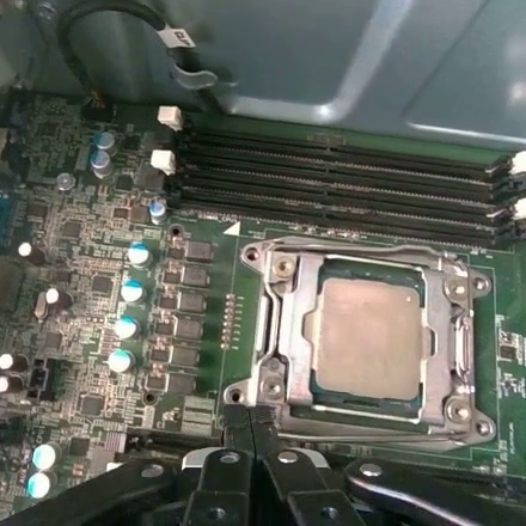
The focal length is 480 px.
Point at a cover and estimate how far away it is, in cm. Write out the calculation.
Position in the image: (369, 337)
Opposite edges: (361, 396), (369, 281)
Apparent size = √((369 - 361)² + (396 - 281)²) = 115 px
Actual size ≈ 4.3 cm
Depth = focal length × actual size / apparent size = 480 × 4.3 / 115 = 17.9 cm
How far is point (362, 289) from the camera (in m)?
0.183
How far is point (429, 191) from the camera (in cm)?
20.2
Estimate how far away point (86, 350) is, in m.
0.182
